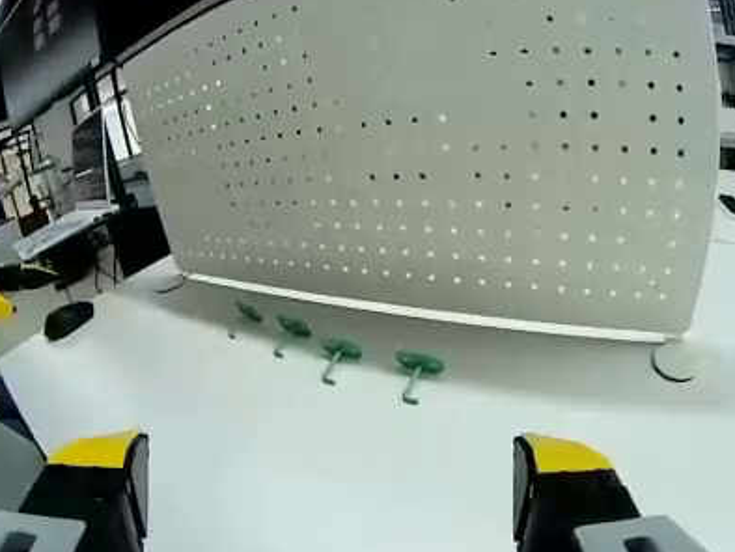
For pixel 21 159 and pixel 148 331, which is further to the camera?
pixel 21 159

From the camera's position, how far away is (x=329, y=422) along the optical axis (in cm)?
30.4

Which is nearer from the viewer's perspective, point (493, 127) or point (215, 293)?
point (493, 127)

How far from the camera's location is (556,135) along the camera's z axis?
277mm

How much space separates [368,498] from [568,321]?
0.244 m

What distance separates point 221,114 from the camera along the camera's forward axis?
0.420 m

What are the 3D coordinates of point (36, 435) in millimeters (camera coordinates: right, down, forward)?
(-344, 180, 284)

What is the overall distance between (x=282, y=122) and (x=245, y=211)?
13.7cm

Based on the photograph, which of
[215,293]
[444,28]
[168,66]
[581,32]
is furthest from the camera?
[215,293]

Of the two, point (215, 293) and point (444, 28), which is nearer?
point (444, 28)

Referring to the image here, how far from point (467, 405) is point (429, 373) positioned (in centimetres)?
5.2

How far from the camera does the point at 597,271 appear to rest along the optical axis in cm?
31.1

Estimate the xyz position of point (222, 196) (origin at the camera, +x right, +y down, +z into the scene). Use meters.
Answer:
(-0.187, -0.103, 0.483)

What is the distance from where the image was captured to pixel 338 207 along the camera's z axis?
0.409 metres

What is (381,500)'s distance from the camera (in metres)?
0.232

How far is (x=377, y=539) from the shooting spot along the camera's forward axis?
0.671 ft

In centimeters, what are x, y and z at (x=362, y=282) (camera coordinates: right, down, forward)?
(-0.5, 0.7, 44.1)

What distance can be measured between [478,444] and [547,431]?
54 millimetres

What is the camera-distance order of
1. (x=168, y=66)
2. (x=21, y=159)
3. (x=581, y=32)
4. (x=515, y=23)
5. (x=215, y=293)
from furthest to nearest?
(x=21, y=159) → (x=215, y=293) → (x=168, y=66) → (x=515, y=23) → (x=581, y=32)

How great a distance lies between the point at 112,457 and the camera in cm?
8.0

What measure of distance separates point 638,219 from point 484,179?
14.3 centimetres

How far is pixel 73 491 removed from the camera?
62 mm

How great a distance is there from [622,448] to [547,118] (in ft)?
0.840
